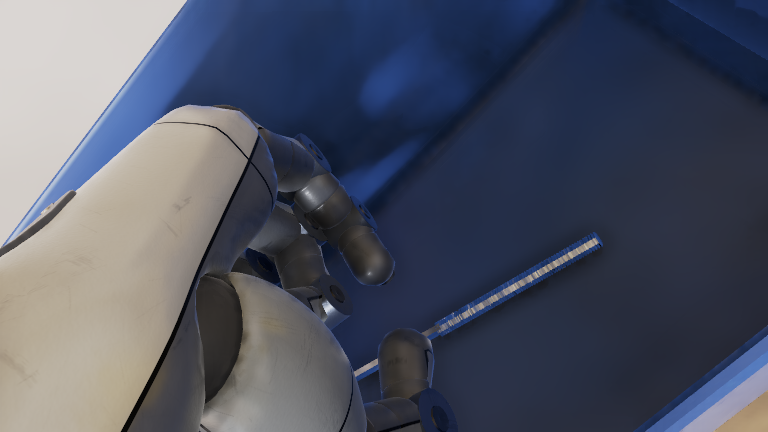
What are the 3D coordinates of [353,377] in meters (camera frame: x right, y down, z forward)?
(-0.006, 0.032, 0.116)

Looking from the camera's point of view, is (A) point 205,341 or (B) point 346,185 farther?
(B) point 346,185

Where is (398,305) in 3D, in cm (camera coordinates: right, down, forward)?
(0.6, 3.6, 23.9)

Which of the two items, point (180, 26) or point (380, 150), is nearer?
point (180, 26)

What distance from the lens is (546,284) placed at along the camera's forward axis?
20.7 centimetres

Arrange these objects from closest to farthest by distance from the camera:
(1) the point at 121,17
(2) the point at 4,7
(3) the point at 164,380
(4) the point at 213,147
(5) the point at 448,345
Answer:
(3) the point at 164,380
(4) the point at 213,147
(5) the point at 448,345
(2) the point at 4,7
(1) the point at 121,17

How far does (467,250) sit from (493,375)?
0.048 metres

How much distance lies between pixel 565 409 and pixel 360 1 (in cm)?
14.6

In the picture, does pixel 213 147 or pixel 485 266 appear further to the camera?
pixel 485 266

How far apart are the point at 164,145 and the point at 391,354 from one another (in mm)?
84

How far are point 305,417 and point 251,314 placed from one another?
21 mm

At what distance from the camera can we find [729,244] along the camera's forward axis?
0.586 ft

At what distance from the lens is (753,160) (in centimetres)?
18.1

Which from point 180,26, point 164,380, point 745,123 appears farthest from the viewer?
point 745,123

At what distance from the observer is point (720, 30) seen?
16.7 centimetres

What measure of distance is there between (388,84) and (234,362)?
13.8 centimetres

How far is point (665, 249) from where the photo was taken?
0.188 meters

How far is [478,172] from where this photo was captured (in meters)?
0.235

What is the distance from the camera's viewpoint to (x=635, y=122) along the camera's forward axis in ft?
0.671

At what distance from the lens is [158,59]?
164mm

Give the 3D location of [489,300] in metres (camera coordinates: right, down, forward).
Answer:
(0.038, 0.030, 0.210)

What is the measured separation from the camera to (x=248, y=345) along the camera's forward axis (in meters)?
0.096

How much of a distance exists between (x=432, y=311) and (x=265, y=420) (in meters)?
0.136
